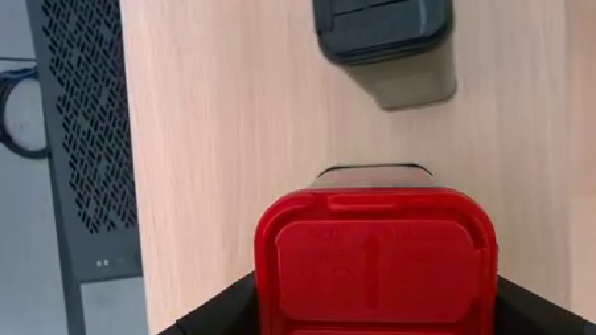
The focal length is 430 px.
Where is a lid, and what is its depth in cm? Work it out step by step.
Pixel: (383, 8)
Edges: (315, 17), (451, 17)
Size in the image = 451 − 315 = 136 px
True size ≈ 3.0 cm
Distance = focal length × true size ÷ size in the image = 430 × 3.0 ÷ 136 = 9.5 cm
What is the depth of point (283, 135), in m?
0.190
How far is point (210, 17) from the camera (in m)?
0.195
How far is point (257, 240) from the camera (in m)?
0.085
